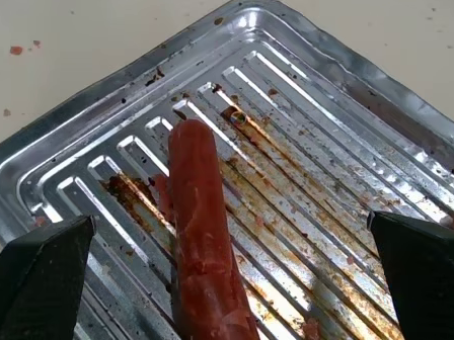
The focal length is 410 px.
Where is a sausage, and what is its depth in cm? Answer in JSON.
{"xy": [214, 318], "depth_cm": 10.5}
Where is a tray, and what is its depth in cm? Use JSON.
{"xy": [324, 139], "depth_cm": 14.7}
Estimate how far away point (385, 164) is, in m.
0.142
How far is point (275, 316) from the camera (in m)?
0.120
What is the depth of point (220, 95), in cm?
15.2
